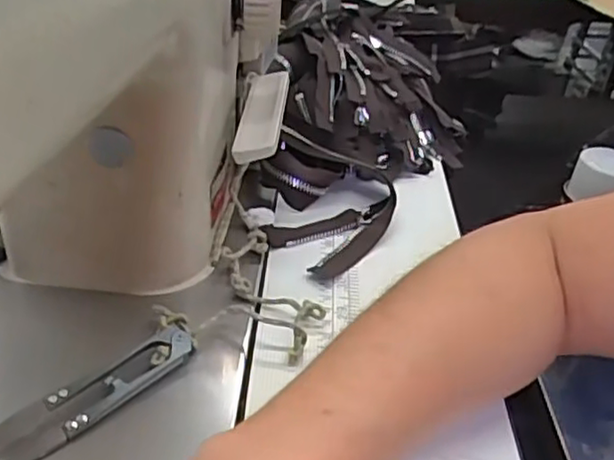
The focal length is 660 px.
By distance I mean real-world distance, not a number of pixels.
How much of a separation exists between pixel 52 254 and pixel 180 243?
0.214ft

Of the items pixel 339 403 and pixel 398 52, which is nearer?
pixel 339 403

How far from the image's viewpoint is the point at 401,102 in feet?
1.70

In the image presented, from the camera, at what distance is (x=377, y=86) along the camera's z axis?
52.4cm

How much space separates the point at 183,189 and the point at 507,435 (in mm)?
190

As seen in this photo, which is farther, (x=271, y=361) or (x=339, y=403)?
(x=271, y=361)

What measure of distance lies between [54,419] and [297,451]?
0.12 m

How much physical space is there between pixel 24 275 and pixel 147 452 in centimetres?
13.2

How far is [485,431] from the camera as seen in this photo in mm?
298

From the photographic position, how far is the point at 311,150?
477 mm

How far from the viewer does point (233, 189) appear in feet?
1.36

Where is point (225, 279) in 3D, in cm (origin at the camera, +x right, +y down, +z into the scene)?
(-4.5, 2.8, 36.7)

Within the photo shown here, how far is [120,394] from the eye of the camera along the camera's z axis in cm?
28.8

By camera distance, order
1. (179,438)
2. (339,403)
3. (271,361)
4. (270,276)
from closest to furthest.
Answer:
1. (339,403)
2. (179,438)
3. (271,361)
4. (270,276)

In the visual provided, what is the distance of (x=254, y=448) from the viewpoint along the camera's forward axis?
0.734ft

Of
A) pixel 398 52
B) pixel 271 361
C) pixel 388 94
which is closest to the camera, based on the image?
pixel 271 361

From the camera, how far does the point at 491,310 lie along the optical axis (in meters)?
0.28

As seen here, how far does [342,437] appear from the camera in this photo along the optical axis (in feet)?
0.75

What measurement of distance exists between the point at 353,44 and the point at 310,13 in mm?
82

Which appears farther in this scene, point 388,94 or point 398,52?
point 398,52

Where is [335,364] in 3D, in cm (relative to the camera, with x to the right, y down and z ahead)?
(1.1, 5.1, 25.3)

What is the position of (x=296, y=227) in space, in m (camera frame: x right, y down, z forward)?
(-0.007, -0.002, 0.415)

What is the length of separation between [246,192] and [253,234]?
0.07 meters
